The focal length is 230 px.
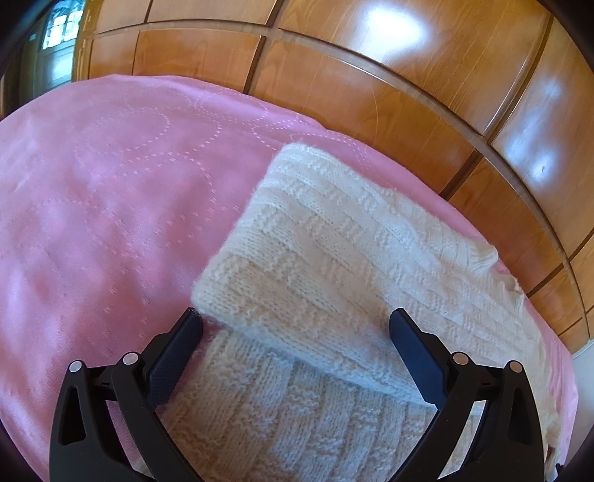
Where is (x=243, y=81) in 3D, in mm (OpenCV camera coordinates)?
(-93, -294, 329)

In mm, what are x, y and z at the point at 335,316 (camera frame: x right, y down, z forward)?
(18, 32, 99)

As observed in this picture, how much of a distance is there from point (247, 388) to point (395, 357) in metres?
0.072

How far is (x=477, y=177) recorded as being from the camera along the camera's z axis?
27.7 centimetres

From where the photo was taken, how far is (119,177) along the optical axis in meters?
0.129

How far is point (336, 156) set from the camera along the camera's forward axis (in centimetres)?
25.4

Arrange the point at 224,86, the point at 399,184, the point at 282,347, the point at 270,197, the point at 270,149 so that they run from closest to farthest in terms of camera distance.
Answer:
the point at 282,347 < the point at 270,197 < the point at 270,149 < the point at 399,184 < the point at 224,86

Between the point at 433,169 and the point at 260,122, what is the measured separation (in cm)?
27.0

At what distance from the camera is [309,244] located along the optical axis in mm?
116

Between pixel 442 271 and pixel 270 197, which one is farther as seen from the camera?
pixel 442 271

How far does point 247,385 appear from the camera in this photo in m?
0.081

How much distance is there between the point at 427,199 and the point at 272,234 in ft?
0.889

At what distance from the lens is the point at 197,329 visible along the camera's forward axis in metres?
0.092

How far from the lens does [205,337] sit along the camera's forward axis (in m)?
0.093

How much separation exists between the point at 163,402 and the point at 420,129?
15.76 inches

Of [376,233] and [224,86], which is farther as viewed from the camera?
[224,86]

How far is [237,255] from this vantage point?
3.98 inches

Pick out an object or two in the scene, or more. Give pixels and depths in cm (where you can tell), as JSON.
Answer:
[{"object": "cream knitted sweater", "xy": [334, 259], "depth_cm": 11.9}, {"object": "glossy wooden floor", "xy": [408, 92], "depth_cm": 25.4}, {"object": "pink bedspread", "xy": [92, 204]}]
